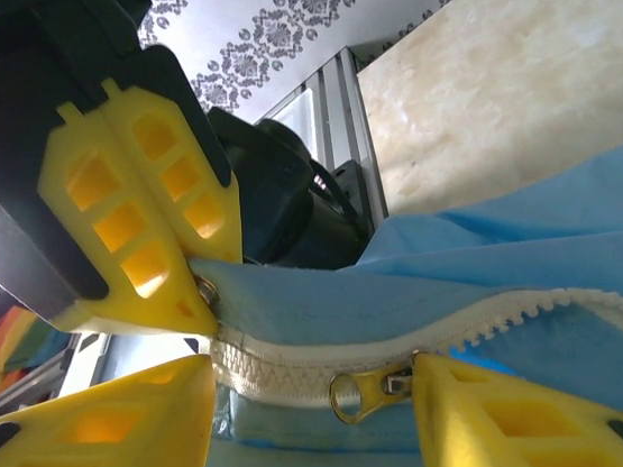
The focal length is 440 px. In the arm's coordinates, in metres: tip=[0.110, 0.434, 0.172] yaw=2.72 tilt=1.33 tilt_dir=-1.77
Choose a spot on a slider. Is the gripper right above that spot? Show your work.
Slider: at (362, 391)
Spot straight below the gripper: below the picture
Offset right in the picture: about 0.002 m
Offset up in the picture: about 0.000 m
Picture right, in the arm's axes = (cos(yaw), sin(yaw)) = (cos(2.72), sin(2.72)) = (-0.912, 0.409)
Picture up, in the arm's axes = (-sin(yaw), cos(yaw)) = (-0.409, -0.912)
Move = offset right * picture right + offset up * picture up = 0.002 * (-0.912, 0.409) + 0.000 * (-0.409, -0.912) = (-0.002, 0.001) m
New position = tip + move = (0.110, 0.434) + (-0.002, 0.001) = (0.108, 0.435) m
Length of the move = sqrt((-0.002)^2 + 0.001^2) = 0.002 m
Lined up (within 0.02 m)? 0.002 < 0.02, so yes
